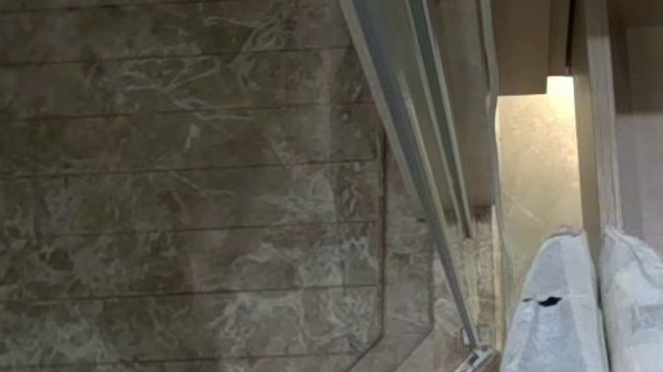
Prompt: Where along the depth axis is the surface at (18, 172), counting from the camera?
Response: Close to 674 mm.

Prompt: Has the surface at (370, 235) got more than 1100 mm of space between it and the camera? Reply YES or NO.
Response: NO.

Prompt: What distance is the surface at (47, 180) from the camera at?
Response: Somewhere near 667 mm.

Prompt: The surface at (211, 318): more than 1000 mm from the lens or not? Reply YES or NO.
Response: NO.

